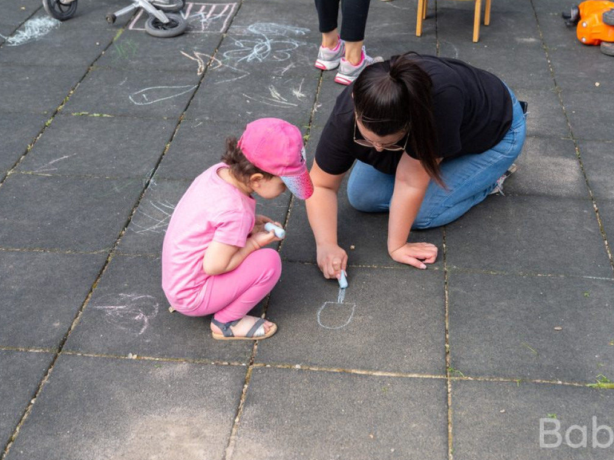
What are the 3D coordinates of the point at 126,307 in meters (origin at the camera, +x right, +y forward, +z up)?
(-0.74, 2.87, -0.32)

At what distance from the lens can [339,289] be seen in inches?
116

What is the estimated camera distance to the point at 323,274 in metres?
3.02

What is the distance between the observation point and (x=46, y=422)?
2418mm

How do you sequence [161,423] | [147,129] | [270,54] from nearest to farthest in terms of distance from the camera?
[161,423] < [147,129] < [270,54]

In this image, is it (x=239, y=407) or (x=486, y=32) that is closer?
(x=239, y=407)

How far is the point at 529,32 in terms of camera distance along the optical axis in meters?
5.10

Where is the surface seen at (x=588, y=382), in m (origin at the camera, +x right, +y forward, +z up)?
(1.03, 2.50, -0.56)

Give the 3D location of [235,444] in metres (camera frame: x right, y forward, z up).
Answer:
(-0.24, 2.34, -0.72)

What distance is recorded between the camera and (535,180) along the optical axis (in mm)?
3565

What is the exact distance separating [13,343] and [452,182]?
197 cm

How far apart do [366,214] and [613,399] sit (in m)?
1.41

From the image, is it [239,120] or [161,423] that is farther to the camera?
[239,120]

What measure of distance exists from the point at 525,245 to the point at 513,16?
2850 mm

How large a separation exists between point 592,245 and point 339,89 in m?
1.93

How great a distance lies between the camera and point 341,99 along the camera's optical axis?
2813 mm

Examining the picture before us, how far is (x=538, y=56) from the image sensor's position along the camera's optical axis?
4.77m

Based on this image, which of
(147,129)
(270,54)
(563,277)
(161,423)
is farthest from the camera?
(270,54)

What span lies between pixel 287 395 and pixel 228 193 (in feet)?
2.47

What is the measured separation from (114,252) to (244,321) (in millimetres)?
797

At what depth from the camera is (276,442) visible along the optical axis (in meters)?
2.34

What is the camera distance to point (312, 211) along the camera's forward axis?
3.03 meters
